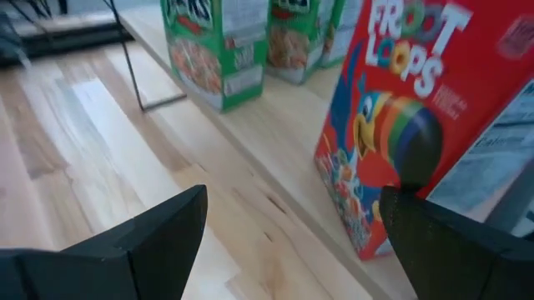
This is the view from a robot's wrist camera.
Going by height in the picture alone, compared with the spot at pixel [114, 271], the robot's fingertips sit higher.
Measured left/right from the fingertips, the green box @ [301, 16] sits 1.3cm to the right.
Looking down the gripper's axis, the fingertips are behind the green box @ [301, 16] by 13.5cm.
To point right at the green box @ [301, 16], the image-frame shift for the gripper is up.
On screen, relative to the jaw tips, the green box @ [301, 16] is higher.
